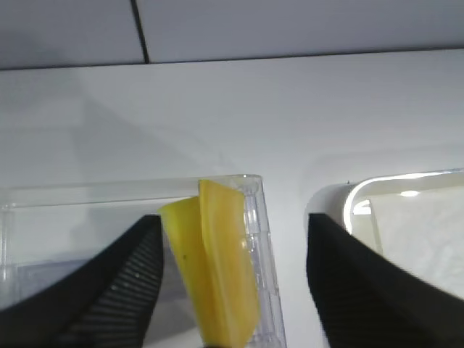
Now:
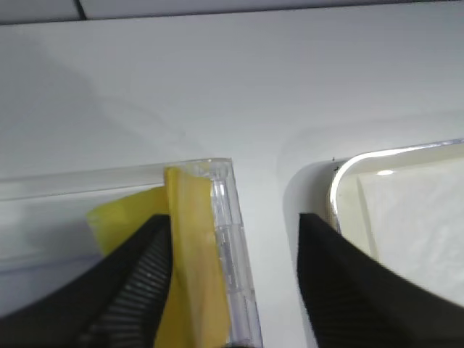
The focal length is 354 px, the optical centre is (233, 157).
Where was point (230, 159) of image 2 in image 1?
[260, 176]
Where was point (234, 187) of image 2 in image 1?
[263, 200]
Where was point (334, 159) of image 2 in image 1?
[349, 183]
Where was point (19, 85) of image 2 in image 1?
[97, 113]
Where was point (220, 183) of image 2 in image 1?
[251, 197]
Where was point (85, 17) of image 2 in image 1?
[149, 61]
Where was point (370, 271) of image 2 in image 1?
on the gripper
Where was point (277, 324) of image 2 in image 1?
[297, 320]
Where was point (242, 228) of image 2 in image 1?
[269, 234]
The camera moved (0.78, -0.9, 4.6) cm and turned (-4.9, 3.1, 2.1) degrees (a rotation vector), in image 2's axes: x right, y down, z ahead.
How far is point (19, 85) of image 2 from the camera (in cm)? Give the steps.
Same point in image 1: (97, 113)
Lens distortion: small
With the camera's turn undone = (97, 113) rotated by (4.9, -3.1, -2.1) degrees = (70, 86)
Shift in x = 70 − 19 = 51 px
Pixels from centre = 70 − 233 = -163 px
Depth = (focal length × move right − pixels from centre × move ahead) / shift = (354 × 0.78 − (-163) × 4.6) / 51 = (276.12 − (-749.8)) / 51 = 1025.92 / 51 = 20.1 cm
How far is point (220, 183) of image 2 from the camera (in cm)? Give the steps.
Same point in image 1: (251, 197)
Lens distortion: small
With the camera's turn undone = (251, 197) rotated by (4.9, -3.1, -2.1) degrees = (233, 166)
Shift in y = 166 − 183 = -17 px
Pixels from centre = 166 − 157 = 9 px
Depth = (focal length × move down − pixels from centre × move ahead) / shift = (354 × (-0.9) − 9 × 4.6) / (-17) = (-318.6 − 41.4) / (-17) = -360 / (-17) = 21.2 cm
